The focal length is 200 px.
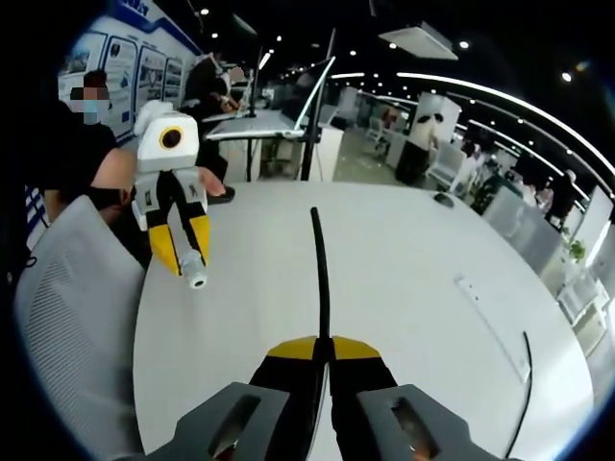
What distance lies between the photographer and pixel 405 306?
29.7 centimetres

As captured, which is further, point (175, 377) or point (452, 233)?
point (452, 233)

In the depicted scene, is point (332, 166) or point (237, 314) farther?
point (332, 166)

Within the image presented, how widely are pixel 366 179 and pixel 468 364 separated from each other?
313.6 cm

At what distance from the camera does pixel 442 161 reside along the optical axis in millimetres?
2215

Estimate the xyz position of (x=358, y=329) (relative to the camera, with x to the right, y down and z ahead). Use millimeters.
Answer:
(58, 124, 255)

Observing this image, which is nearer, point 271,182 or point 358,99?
point 271,182

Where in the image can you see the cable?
[319, 268]

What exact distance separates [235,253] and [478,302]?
498 mm

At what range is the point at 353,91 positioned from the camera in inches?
176.18

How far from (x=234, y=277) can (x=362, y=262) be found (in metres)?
0.222

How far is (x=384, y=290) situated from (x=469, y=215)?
0.727m

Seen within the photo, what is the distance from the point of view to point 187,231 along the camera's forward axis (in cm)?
17.4

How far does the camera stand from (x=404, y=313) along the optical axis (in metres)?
0.285

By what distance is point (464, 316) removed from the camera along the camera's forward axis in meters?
0.289

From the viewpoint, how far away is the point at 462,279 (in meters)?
0.374

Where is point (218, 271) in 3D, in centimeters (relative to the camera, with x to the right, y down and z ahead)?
(-15.1, 5.0, 28.9)

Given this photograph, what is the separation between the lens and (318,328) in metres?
0.248
